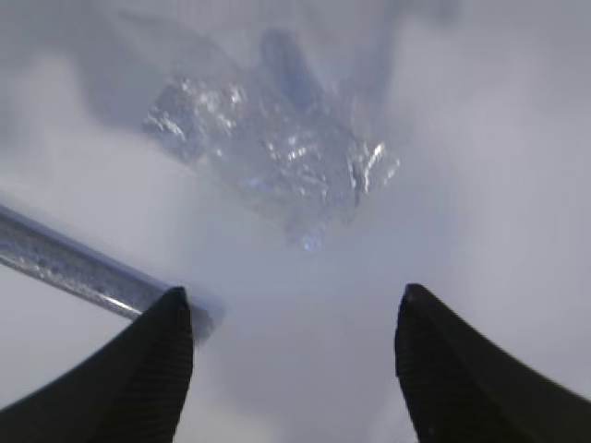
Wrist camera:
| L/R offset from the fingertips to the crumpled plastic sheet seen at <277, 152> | Left: 5 millimetres |
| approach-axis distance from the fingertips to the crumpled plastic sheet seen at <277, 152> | 71 millimetres |
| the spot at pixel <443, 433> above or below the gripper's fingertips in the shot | Below |
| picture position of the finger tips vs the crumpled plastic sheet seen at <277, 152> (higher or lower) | Lower |
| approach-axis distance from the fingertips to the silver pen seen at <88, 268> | 56 millimetres |
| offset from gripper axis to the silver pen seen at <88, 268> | Left: 80 millimetres / down: 24 millimetres |
